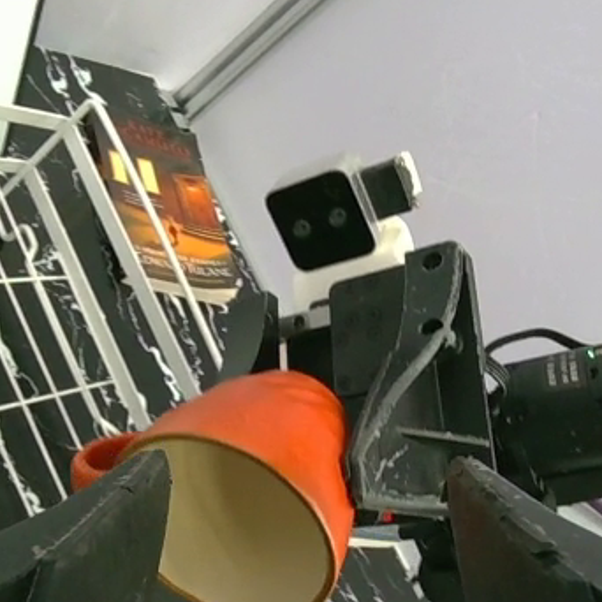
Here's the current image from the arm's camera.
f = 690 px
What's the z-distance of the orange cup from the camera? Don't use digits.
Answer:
eighteen centimetres
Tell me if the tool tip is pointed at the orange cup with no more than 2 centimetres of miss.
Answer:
no
